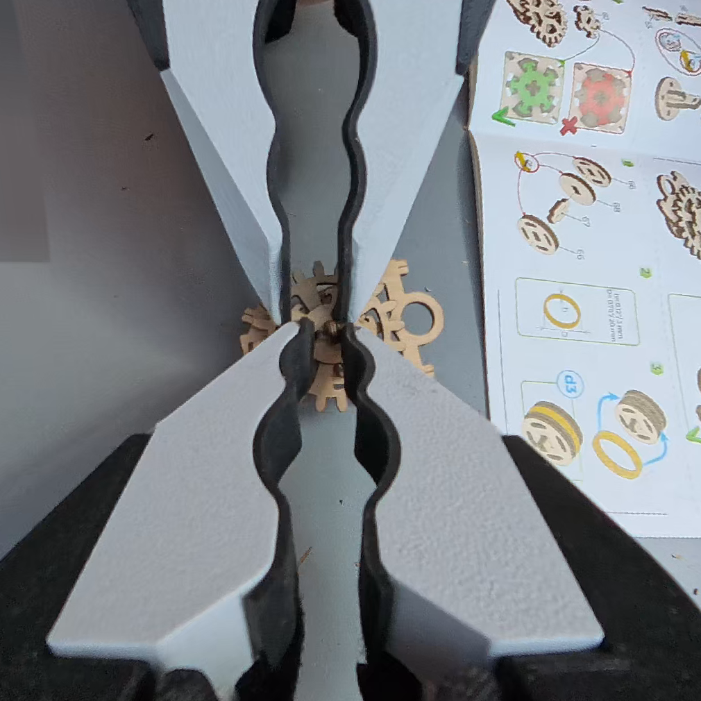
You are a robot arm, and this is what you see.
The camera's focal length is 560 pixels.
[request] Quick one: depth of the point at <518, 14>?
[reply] Maybe 9 in.
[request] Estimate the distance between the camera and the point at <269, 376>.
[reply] It's roughly 4 in from the lens.
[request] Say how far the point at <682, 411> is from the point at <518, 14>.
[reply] Close to 7 in.
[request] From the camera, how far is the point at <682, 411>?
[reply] That's 8 in.
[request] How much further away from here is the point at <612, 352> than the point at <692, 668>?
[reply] It's 6 in farther away.
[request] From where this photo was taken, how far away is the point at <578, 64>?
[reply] The depth is 9 in.
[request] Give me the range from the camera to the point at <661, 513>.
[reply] The camera is 7 in from the point at <661, 513>.
